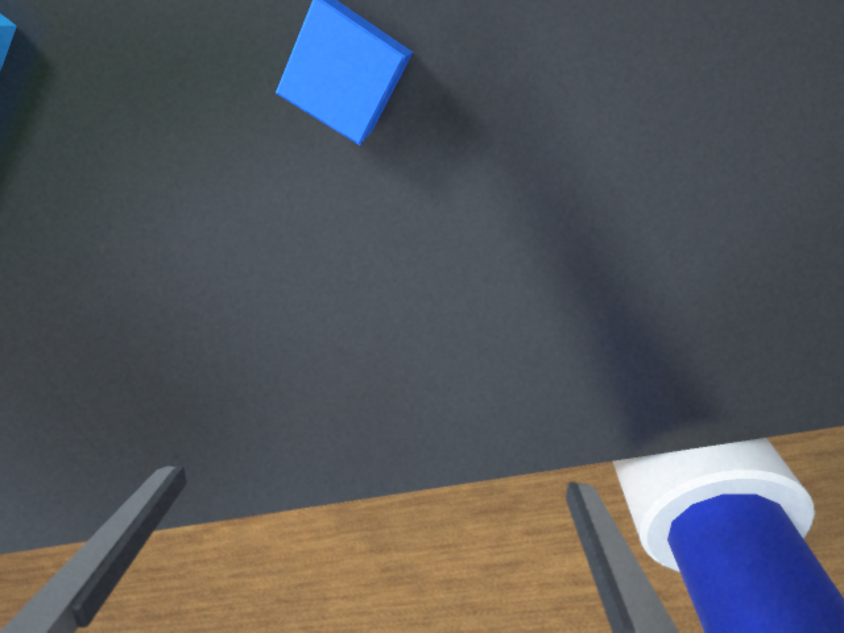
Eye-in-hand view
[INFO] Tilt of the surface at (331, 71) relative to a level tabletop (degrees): 0
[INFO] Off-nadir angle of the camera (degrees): 31
